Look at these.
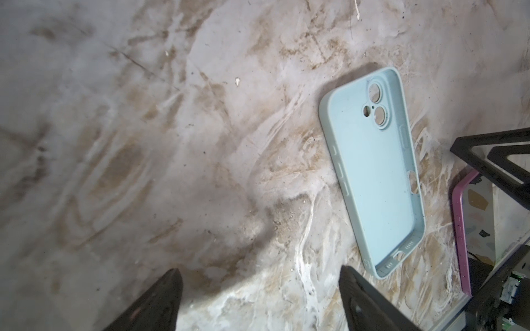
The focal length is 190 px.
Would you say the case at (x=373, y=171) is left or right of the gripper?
Right, that's it.

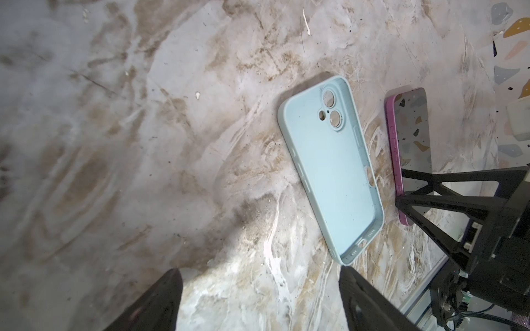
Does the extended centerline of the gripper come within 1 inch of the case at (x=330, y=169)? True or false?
false

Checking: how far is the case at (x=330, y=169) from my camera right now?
Approximately 7 inches.

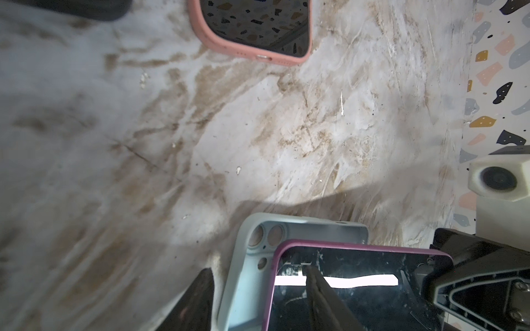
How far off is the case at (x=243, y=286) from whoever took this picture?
I'd say 5 inches.

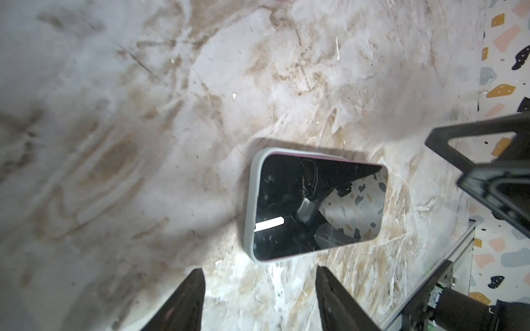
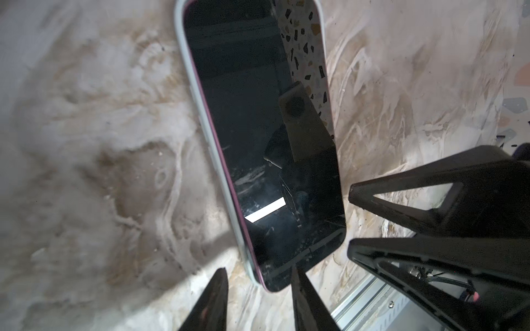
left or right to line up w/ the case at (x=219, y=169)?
left

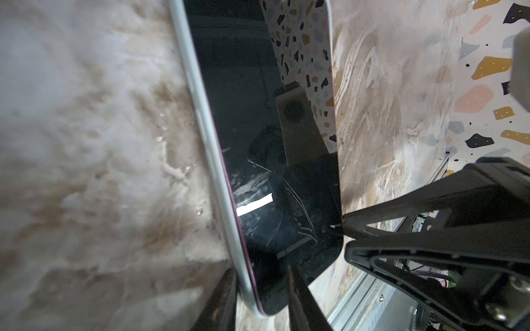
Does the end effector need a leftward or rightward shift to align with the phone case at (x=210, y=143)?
Left!

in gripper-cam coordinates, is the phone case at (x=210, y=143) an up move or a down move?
Direction: up.

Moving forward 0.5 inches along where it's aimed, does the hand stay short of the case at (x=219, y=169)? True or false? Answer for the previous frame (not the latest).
true

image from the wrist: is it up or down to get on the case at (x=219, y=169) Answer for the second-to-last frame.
Go up.

